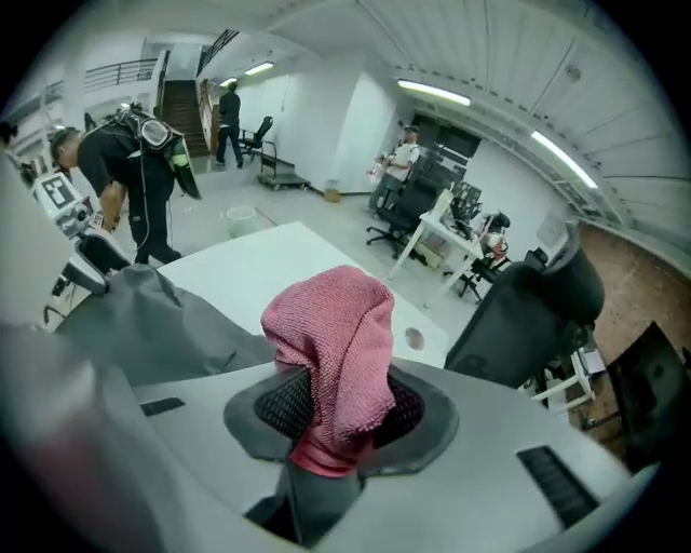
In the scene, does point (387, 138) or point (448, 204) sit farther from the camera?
point (387, 138)

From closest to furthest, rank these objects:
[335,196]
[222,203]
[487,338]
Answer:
1. [487,338]
2. [222,203]
3. [335,196]

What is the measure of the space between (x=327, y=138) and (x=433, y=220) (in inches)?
99.45

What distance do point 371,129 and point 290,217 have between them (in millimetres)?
2609

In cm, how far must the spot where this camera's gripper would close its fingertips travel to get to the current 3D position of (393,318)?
31.1

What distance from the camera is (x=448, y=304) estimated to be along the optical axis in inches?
72.30

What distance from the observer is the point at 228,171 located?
9.110 ft

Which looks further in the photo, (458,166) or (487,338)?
(458,166)

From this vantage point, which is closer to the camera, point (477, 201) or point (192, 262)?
point (192, 262)

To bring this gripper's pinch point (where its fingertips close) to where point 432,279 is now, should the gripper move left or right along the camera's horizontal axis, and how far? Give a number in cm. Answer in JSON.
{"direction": "right", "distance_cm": 125.9}

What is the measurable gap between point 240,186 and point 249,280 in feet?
10.181

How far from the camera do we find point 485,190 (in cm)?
299.2

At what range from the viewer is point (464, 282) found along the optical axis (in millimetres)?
2124

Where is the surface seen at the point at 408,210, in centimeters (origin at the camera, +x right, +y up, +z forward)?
(95.1, 90.6, 216.2)

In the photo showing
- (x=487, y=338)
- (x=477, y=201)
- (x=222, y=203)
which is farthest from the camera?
(x=222, y=203)

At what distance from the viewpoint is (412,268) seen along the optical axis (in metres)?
2.138

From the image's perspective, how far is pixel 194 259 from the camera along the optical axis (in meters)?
0.322

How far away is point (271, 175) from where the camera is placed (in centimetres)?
264.4

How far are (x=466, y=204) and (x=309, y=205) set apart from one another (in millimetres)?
2233

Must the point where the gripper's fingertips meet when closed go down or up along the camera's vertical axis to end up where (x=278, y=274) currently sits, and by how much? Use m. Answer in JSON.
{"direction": "up", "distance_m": 0.049}

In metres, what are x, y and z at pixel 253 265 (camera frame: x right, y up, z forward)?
(-0.218, 0.020, 0.372)

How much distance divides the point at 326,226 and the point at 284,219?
58.2 centimetres

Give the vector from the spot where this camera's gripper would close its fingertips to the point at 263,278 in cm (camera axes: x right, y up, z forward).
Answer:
(-17.3, 4.2, 25.0)

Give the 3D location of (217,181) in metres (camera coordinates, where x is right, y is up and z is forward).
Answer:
(-2.321, 1.703, 2.375)

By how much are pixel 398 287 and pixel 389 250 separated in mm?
707

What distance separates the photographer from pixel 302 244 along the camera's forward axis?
0.485m

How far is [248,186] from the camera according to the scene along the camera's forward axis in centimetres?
253.1
